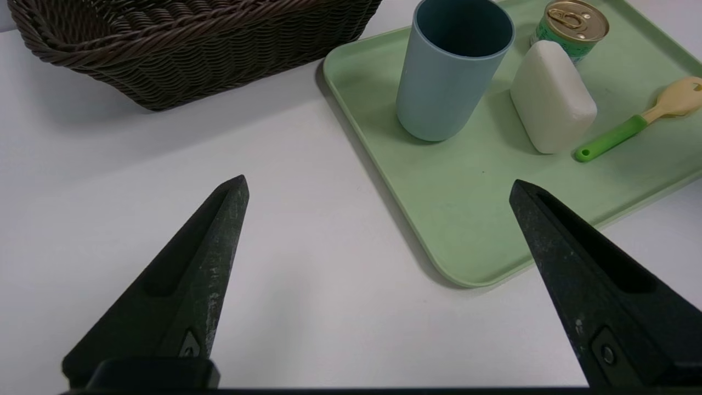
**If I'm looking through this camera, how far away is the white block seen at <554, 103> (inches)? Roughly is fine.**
11

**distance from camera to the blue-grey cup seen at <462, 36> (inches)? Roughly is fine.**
11

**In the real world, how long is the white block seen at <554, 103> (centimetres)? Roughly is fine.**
9

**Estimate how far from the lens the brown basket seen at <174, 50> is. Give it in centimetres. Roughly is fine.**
25

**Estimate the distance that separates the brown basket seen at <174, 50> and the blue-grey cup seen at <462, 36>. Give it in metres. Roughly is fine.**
0.22

